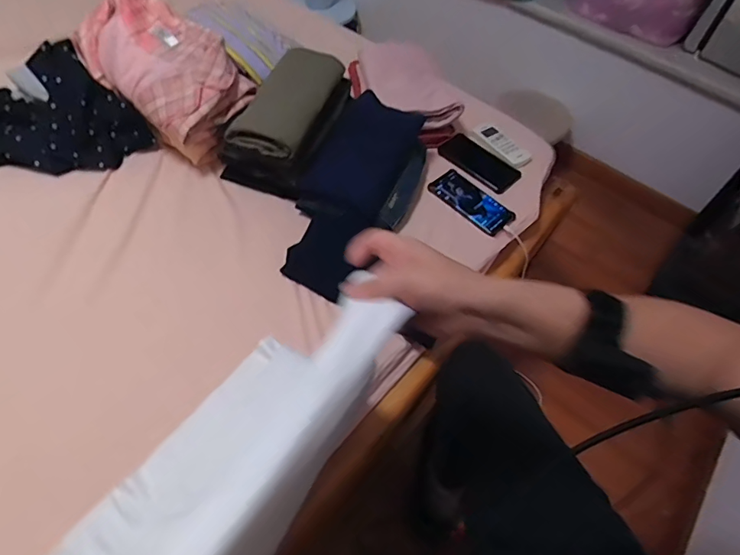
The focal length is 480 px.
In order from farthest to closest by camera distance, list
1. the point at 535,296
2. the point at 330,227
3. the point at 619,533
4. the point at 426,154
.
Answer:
1. the point at 426,154
2. the point at 330,227
3. the point at 619,533
4. the point at 535,296

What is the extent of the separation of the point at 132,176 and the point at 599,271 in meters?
1.440

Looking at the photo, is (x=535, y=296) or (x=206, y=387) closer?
(x=535, y=296)

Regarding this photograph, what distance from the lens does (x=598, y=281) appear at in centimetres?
166.3

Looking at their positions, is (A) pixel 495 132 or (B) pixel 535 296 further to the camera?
(A) pixel 495 132

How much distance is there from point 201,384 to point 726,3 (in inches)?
53.70

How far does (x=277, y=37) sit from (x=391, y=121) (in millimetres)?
370

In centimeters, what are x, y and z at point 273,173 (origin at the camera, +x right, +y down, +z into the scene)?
(-17.7, -19.2, 88.4)

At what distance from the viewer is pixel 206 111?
2.814ft

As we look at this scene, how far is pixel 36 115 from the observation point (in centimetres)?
89.5

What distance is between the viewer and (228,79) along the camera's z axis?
34.39 inches

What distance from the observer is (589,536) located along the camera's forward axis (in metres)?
0.579

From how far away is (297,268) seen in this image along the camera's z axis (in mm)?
804

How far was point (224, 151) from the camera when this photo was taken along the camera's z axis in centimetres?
87.5

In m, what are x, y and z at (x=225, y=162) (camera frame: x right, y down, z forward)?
(-0.281, -0.224, 0.938)

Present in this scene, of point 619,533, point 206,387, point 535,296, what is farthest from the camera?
point 206,387

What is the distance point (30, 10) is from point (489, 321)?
56.06 inches

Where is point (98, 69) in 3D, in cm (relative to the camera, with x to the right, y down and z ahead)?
(-51.8, -39.6, 91.4)

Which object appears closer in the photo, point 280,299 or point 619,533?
point 619,533

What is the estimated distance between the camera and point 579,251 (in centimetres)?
167.1

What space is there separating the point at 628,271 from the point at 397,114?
3.536 feet

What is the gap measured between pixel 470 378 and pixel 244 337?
344 millimetres

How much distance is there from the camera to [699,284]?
1.429 meters
